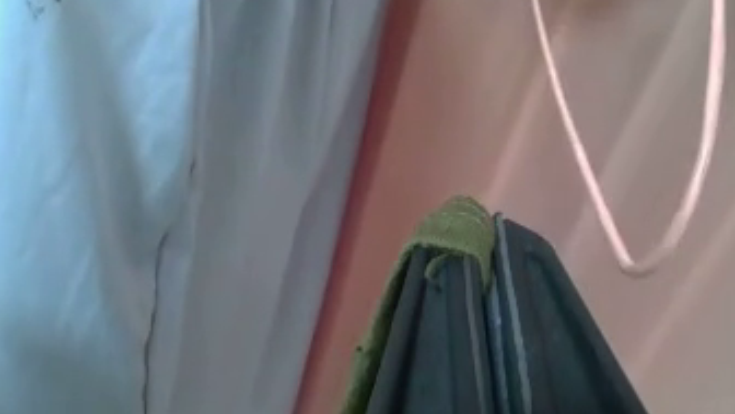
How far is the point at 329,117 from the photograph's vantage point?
564 mm

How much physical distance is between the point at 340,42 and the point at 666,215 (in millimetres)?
281

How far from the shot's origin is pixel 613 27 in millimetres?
498

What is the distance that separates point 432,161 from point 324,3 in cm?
16.6

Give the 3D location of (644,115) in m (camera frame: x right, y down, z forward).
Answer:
(0.204, -0.068, 0.513)

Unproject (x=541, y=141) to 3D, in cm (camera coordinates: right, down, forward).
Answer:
(13.7, -5.1, 55.3)

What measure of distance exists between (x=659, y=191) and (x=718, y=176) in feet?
0.143

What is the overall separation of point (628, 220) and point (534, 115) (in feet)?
0.367

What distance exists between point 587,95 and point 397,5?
16.2 cm

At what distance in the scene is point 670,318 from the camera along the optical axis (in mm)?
564

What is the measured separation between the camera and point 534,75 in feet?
1.753

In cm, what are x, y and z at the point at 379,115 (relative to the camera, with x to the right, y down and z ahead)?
(1.2, -7.7, 60.8)

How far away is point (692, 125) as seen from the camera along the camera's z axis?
1.644 feet

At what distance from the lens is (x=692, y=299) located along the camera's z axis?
0.548m

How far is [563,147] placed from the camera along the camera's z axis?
54.8cm

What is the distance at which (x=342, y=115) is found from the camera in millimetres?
593

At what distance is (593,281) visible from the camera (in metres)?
0.583
